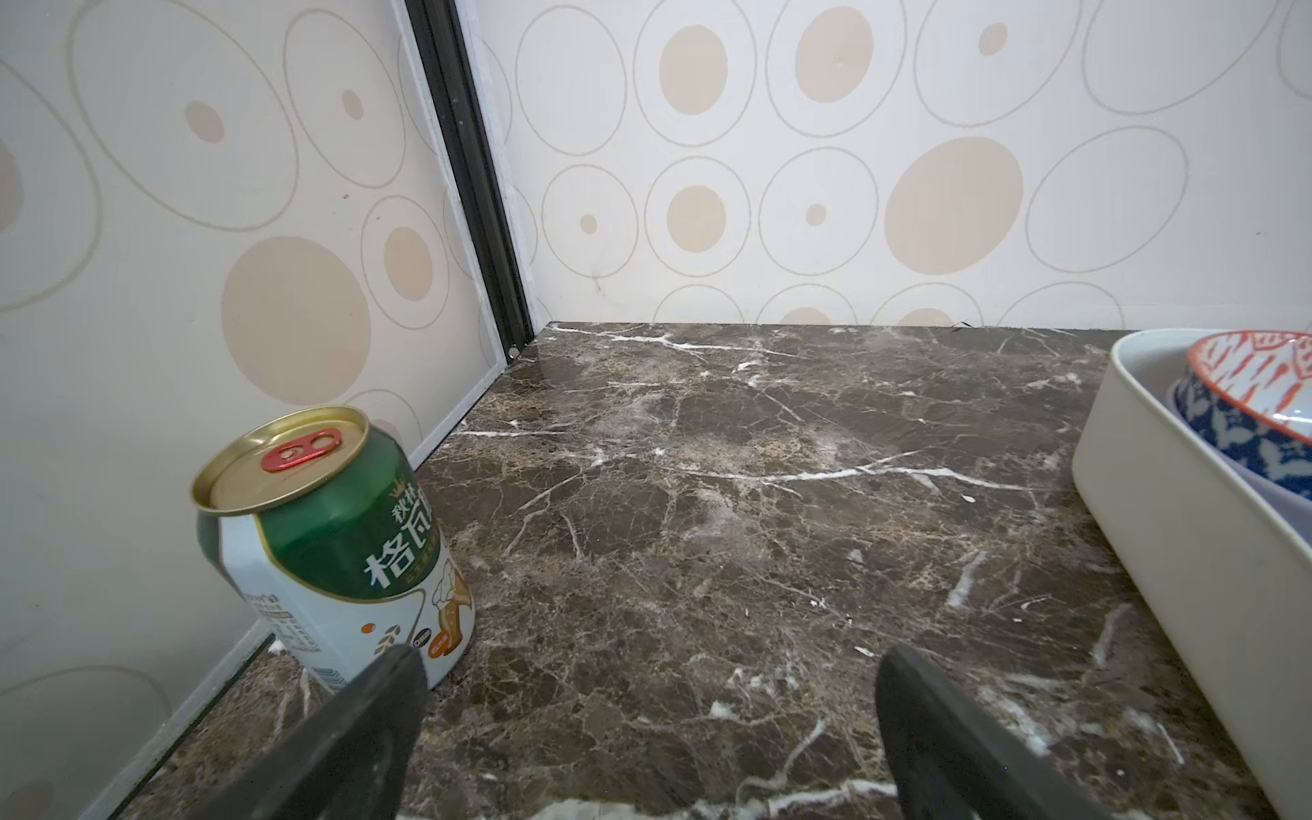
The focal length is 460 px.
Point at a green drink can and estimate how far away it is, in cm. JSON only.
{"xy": [316, 527], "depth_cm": 14.9}
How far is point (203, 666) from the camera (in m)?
0.265
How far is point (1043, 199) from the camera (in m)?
0.386
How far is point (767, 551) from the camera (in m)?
0.251
